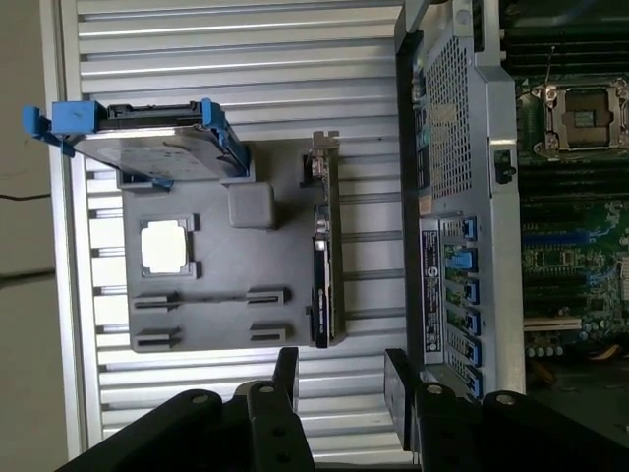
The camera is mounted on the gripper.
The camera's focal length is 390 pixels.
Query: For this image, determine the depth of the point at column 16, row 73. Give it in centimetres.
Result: 121.7cm.
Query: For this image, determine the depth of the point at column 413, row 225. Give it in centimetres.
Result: 37.6cm.
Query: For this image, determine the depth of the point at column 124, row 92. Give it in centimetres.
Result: 39.2cm.
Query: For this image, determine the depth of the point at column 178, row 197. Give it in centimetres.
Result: 38.5cm.
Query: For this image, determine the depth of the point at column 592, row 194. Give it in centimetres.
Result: 37.3cm.
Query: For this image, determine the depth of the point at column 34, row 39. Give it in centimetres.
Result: 121.4cm.
